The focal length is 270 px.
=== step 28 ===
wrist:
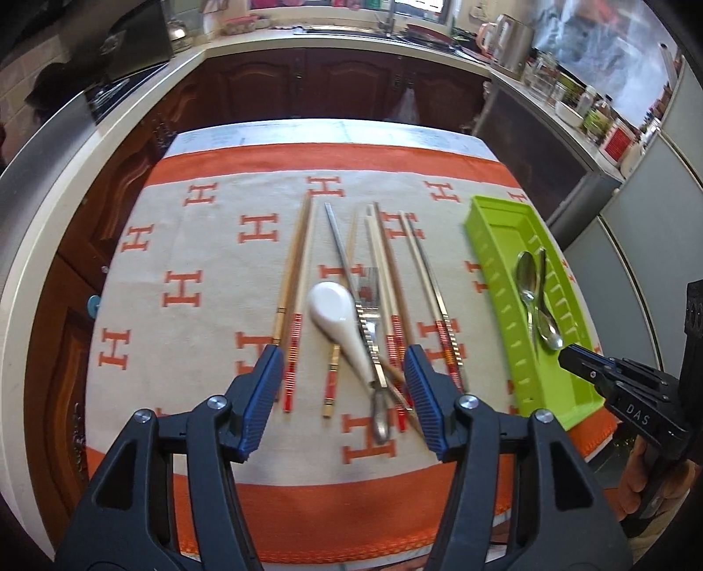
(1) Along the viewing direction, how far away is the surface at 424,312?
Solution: About 26.8 cm
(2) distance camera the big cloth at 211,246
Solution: About 28.2 cm
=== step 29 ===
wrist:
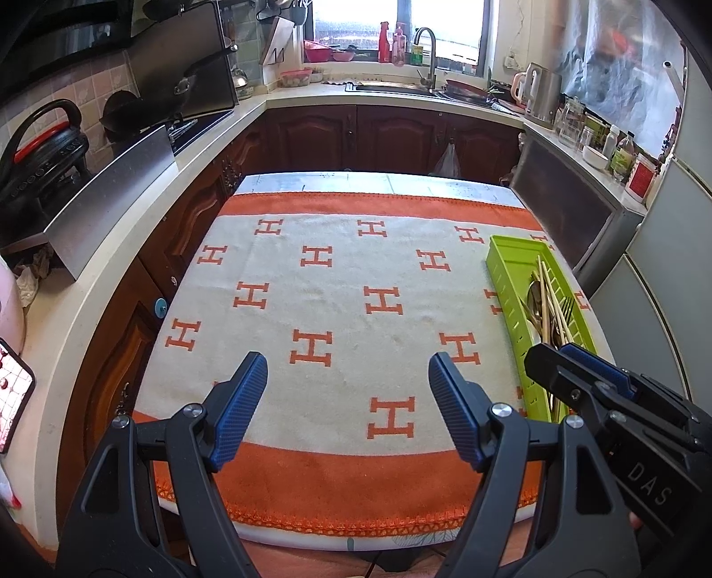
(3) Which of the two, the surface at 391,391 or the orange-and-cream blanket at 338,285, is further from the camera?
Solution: The orange-and-cream blanket at 338,285
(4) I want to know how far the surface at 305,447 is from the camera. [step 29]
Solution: About 22.6 cm
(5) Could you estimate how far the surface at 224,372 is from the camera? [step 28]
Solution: About 21.4 cm
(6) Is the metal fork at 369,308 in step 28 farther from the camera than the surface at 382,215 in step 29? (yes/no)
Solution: No
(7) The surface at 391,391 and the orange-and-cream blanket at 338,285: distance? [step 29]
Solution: About 15.8 cm
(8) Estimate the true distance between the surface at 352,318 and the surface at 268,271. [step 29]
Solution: About 14.2 cm
